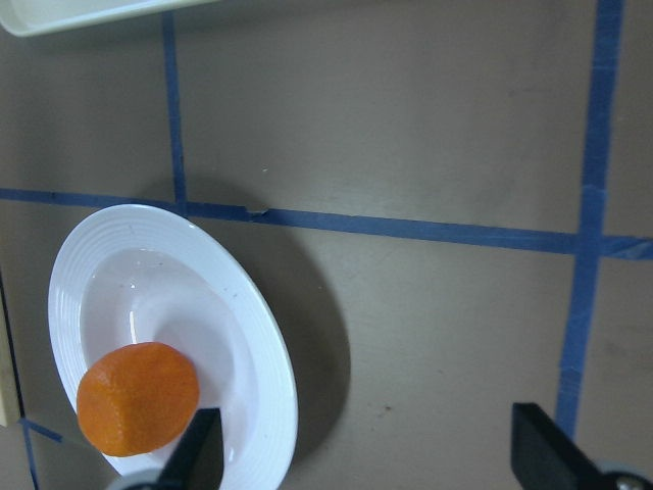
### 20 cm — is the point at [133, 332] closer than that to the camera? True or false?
False

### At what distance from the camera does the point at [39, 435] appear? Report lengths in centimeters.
47.9 cm

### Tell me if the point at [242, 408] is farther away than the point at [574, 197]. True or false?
True

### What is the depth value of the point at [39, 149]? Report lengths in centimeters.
38.1 cm

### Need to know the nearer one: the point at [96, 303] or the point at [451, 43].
The point at [451, 43]

